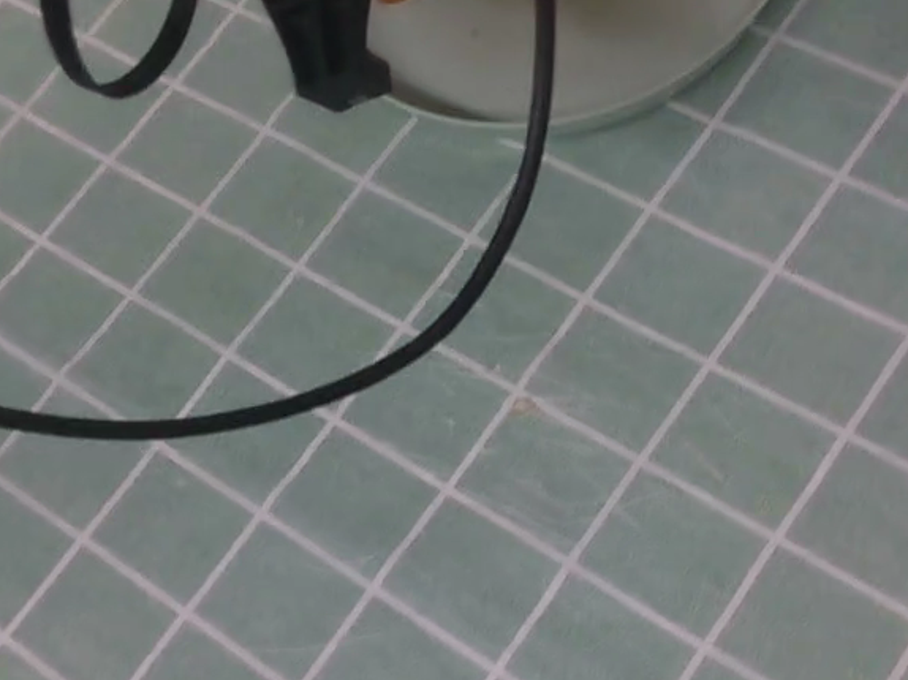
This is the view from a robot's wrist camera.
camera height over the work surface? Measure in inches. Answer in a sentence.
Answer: It's 16.2 inches up.
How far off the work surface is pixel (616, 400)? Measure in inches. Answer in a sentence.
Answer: Its height is 0.0 inches.
